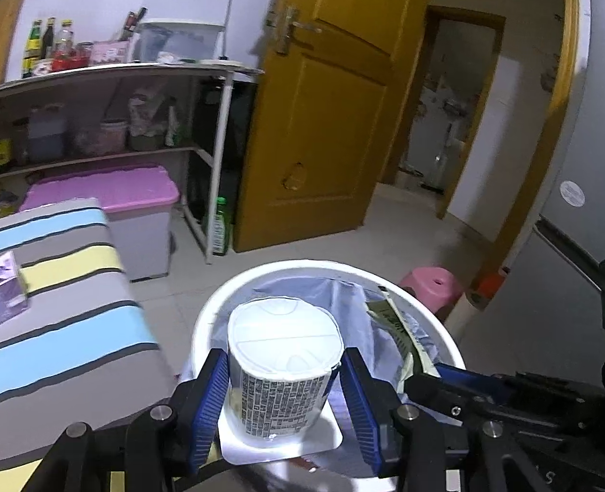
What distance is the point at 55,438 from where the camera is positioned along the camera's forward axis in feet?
0.334

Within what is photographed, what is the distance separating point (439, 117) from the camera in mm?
2988

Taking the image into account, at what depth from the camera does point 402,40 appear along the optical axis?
3.643ft

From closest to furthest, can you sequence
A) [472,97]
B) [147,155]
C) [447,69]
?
[147,155] → [447,69] → [472,97]

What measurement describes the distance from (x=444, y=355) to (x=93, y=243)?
1.269 ft

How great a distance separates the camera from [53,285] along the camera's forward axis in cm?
20.2

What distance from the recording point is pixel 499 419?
0.091 m

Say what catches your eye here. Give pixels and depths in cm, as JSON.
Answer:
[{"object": "upturned yogurt cup", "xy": [281, 370], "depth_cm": 9.5}, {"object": "striped desk", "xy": [72, 326], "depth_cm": 17.6}]

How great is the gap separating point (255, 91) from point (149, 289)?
2.562ft

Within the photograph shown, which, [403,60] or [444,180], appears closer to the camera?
[403,60]

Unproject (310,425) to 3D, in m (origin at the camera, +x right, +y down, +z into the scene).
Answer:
(0.005, 0.083, 0.119)

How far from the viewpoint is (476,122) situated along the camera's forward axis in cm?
195.4

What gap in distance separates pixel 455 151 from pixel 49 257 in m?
3.863

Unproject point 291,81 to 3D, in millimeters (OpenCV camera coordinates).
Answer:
(-30, -583, 933)

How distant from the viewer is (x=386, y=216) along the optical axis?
2059 mm

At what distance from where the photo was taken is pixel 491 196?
2038 millimetres

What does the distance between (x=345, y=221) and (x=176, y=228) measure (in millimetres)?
869

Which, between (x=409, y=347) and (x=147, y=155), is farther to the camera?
(x=147, y=155)
